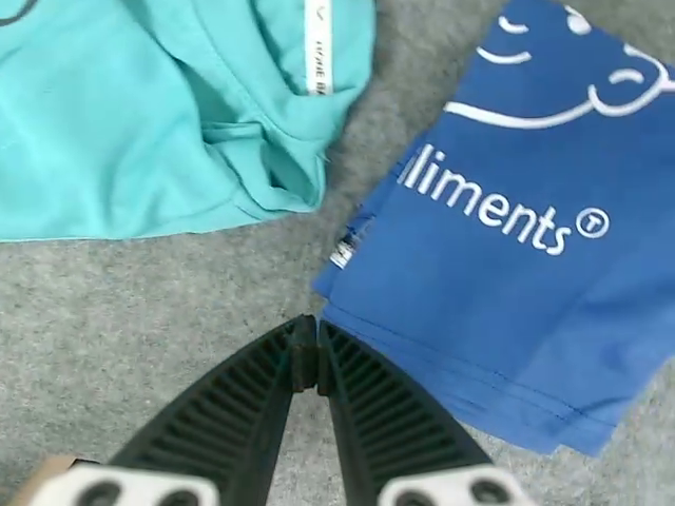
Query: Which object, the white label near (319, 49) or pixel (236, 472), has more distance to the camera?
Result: white label near (319, 49)
